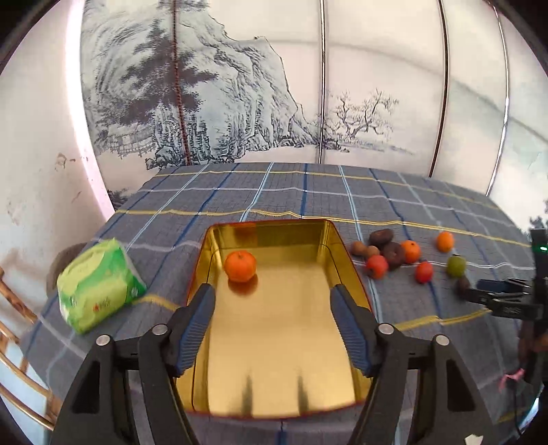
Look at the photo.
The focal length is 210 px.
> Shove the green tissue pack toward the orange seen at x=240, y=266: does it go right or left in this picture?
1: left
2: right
2
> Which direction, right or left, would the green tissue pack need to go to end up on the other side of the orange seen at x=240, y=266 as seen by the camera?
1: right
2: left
1
